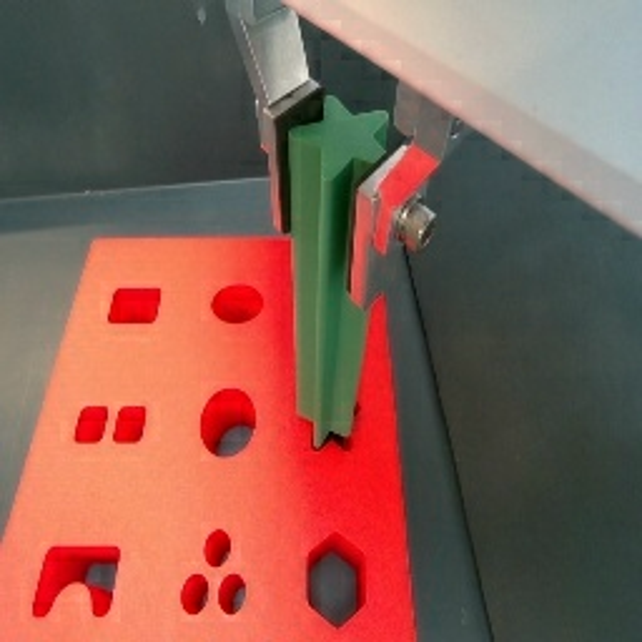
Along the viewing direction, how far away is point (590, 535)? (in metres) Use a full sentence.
The distance from the camera to point (590, 535) is 0.215 m.

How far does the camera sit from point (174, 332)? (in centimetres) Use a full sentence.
Point (174, 332) appears at a camera distance of 27.6 cm.

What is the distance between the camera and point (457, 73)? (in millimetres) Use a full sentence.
The distance between the lens and point (457, 73) is 71 mm.

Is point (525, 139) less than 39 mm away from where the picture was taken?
No

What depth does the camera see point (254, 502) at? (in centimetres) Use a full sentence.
From where the picture was taken, point (254, 502) is about 23.0 cm away.

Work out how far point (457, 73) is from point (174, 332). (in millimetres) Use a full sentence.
As the crow flies, point (457, 73) to point (174, 332) is 243 mm.

